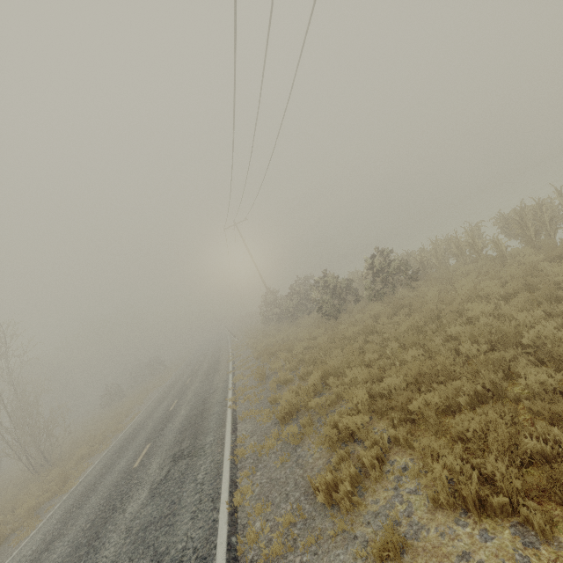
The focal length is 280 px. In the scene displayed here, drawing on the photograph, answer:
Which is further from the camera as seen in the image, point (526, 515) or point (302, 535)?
point (302, 535)

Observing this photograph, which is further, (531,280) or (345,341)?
(345,341)

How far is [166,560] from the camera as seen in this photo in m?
4.89

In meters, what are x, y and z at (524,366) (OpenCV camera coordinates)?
(4.38, 1.53, 5.07)

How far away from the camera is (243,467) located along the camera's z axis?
22.3ft

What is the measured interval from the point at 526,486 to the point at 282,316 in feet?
78.1

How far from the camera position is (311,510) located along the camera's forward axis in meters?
4.61

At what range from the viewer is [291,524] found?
455 cm

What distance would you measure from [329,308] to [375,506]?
1267 cm

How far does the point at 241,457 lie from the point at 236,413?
3364 millimetres

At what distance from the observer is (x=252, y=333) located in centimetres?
2969

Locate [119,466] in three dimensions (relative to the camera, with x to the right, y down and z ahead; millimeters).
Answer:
(-6284, 7169, 10898)

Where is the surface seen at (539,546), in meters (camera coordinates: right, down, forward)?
(2.59, 2.66, 2.83)

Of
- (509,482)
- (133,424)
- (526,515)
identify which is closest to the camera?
(526,515)

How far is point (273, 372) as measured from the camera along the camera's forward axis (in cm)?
1337

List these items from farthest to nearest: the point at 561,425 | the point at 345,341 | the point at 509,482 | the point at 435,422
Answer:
1. the point at 345,341
2. the point at 435,422
3. the point at 561,425
4. the point at 509,482

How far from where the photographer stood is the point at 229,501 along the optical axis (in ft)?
18.6

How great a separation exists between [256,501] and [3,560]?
10.1 meters

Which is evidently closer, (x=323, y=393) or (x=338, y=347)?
(x=323, y=393)
